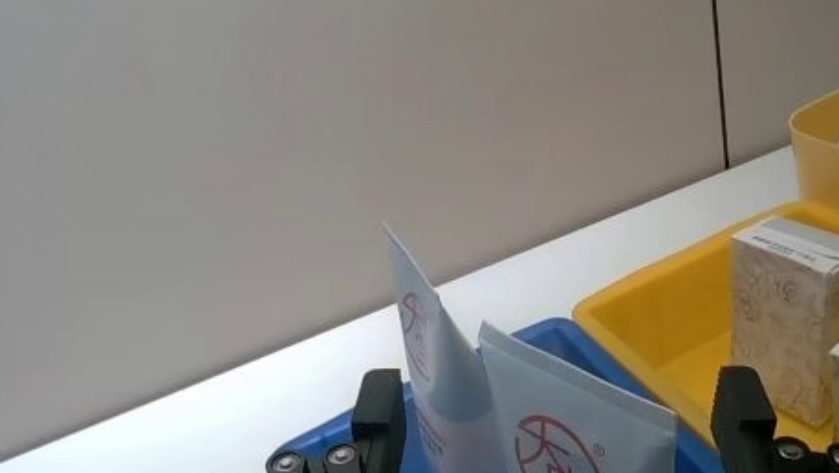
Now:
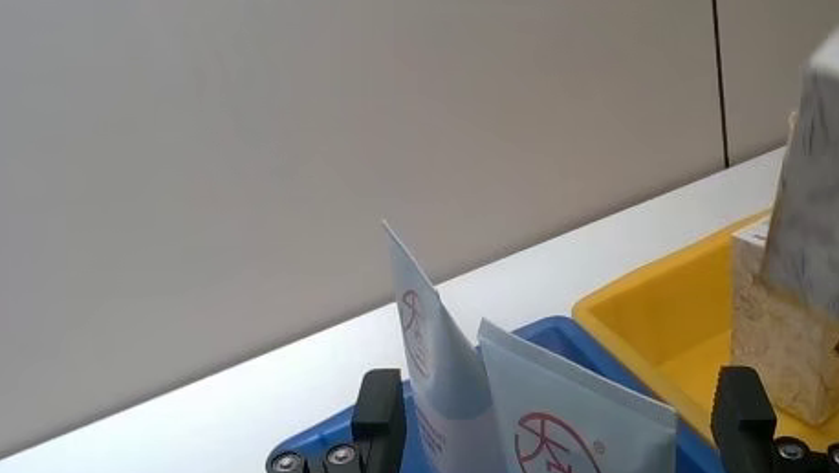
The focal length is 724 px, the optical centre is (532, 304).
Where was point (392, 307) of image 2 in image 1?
[394, 308]
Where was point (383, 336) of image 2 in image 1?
[385, 336]
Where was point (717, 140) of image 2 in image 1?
[717, 141]
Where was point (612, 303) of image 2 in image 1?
[613, 305]
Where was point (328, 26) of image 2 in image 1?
[330, 28]
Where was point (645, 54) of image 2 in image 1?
[646, 55]
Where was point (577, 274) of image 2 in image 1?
[578, 275]
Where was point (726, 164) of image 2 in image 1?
[726, 165]
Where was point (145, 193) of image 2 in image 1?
[147, 195]
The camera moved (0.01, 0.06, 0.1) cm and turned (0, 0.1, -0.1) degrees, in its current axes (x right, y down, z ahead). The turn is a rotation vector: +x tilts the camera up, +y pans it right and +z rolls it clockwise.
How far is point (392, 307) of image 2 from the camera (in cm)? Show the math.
In image 1: (394, 308)
Lens distortion: small
Without the rotation = (394, 308) rotated by (0, -0.1, 0.1) degrees = (393, 308)
Parallax in x = 393 − 392 = 1 px, too small to triangulate
Estimated depth ≈ 57.9 cm
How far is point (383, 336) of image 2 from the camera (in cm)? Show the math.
In image 1: (385, 336)
Lens distortion: small
Without the rotation = (385, 336) rotated by (0, -0.1, 0.1) degrees = (384, 336)
Parallax in x = 384 − 383 = 1 px, too small to triangulate
Estimated depth ≈ 54.2 cm
